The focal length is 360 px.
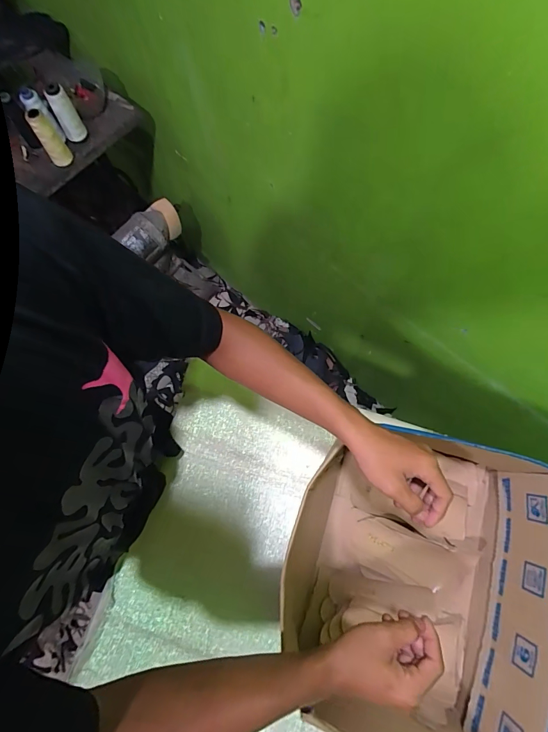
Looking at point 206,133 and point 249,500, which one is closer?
point 249,500

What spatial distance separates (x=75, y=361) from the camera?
28.2 centimetres

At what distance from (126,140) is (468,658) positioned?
1.545 meters

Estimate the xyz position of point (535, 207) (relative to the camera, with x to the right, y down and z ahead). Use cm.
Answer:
(33.8, -20.5, 46.8)

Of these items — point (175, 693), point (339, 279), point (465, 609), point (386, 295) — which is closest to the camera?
point (175, 693)

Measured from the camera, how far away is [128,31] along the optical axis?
30.28 inches

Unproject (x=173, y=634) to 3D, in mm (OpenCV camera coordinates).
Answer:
(-156, 416, 563)

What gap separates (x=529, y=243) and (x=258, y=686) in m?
0.628

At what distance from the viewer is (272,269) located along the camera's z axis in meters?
1.120

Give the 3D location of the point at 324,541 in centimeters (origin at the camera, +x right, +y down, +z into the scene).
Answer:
(8.0, 27.9, 57.6)

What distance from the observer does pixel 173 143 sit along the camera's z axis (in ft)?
3.225

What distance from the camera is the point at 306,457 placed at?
62.7cm

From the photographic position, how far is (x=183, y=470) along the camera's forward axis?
0.628 m

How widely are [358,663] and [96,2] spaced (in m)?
1.225

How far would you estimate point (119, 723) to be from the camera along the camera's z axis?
1.043 feet

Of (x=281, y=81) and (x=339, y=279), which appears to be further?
(x=339, y=279)

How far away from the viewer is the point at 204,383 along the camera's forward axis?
2.199 ft

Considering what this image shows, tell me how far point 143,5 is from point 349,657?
1069 mm

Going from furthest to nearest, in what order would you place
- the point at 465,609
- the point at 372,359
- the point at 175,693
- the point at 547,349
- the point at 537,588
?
1. the point at 372,359
2. the point at 547,349
3. the point at 465,609
4. the point at 537,588
5. the point at 175,693

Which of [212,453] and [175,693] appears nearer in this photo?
[175,693]

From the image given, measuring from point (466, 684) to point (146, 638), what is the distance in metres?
0.477

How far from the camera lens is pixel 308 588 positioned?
555mm

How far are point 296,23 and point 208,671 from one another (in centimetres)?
77.6
